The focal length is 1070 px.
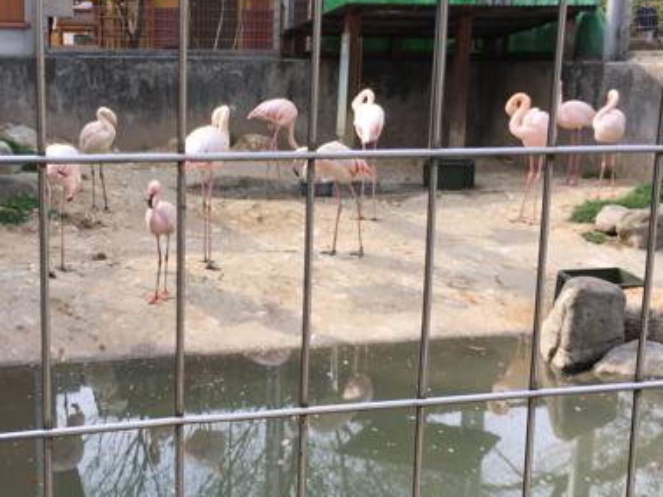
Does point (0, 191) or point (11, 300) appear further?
point (0, 191)

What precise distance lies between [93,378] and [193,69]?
549 cm

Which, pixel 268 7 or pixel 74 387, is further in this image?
pixel 268 7

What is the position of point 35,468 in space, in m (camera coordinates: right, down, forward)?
(-0.94, 0.70, 3.31)

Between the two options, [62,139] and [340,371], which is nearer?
[340,371]

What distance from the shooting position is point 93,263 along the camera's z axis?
19.4 feet

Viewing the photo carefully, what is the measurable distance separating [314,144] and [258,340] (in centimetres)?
374

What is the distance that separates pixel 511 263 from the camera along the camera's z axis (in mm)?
6317

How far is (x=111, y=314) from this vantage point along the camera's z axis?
501 cm

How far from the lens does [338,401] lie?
415 cm

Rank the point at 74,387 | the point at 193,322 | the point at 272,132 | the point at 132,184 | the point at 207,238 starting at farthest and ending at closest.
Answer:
the point at 272,132, the point at 132,184, the point at 207,238, the point at 193,322, the point at 74,387

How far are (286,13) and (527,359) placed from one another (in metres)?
5.80

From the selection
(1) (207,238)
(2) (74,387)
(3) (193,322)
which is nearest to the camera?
(2) (74,387)

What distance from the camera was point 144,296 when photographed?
17.5 feet

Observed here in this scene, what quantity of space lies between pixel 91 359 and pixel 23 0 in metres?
5.49

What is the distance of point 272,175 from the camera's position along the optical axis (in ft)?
29.4

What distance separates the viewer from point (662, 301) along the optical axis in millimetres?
4892

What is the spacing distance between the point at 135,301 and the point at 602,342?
2195 mm

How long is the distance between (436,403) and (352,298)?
14.0ft

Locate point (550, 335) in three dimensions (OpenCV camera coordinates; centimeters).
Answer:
(95, 38, 477)

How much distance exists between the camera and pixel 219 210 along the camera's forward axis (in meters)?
7.47

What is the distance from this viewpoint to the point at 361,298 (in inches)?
216

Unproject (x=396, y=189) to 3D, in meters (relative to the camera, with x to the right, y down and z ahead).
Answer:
(0.52, -0.48, 8.80)
